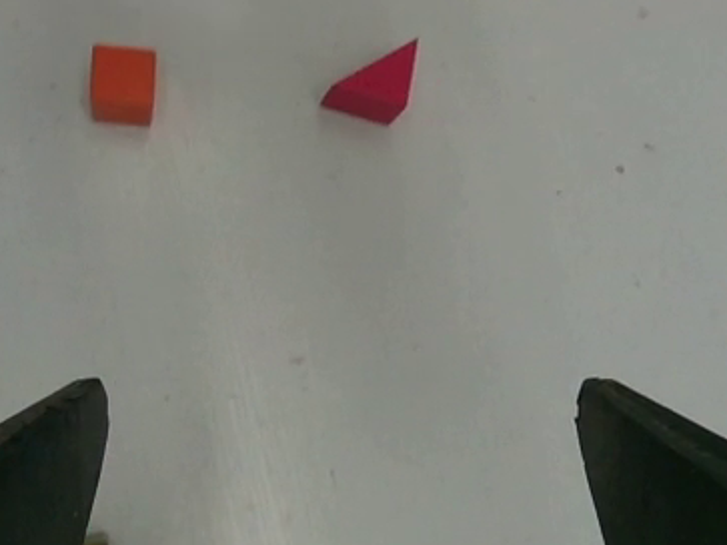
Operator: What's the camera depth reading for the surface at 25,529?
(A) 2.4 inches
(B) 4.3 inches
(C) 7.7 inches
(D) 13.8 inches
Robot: B
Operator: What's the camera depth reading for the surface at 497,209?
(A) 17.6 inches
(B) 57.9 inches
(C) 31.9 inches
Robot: A
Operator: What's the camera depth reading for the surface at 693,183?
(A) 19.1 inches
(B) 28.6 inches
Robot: A
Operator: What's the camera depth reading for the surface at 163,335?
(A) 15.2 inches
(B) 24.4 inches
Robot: A
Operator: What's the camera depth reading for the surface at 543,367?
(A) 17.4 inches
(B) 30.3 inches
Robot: A
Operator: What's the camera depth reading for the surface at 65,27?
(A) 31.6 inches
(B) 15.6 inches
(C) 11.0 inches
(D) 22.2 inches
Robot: B
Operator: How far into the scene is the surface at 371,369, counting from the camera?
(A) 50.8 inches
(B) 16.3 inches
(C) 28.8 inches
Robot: B
